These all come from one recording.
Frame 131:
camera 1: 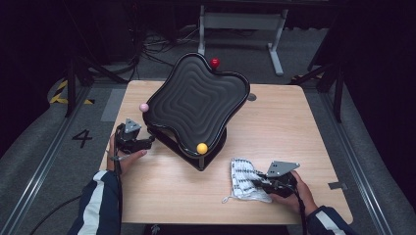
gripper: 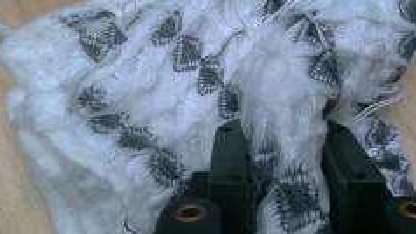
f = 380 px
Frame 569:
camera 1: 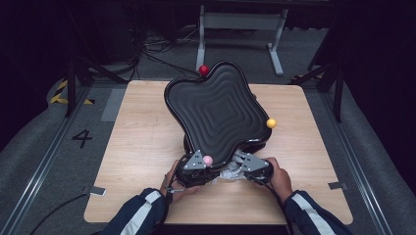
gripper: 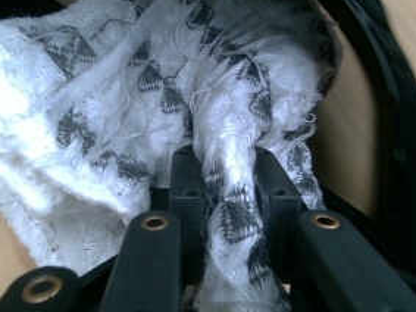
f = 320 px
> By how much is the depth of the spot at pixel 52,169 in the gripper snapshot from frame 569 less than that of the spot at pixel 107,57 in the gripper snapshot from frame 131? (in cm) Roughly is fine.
3 centimetres
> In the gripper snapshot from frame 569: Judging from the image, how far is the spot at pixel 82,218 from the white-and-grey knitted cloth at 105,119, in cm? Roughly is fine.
3 centimetres
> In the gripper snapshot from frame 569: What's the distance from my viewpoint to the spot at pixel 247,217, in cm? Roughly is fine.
8 centimetres
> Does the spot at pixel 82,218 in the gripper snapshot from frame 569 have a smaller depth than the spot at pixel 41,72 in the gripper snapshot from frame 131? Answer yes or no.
Yes
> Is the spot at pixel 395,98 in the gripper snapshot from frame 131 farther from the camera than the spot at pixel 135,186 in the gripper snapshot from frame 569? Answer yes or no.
Yes
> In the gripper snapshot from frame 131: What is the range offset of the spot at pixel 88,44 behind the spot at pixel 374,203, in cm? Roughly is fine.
5 centimetres
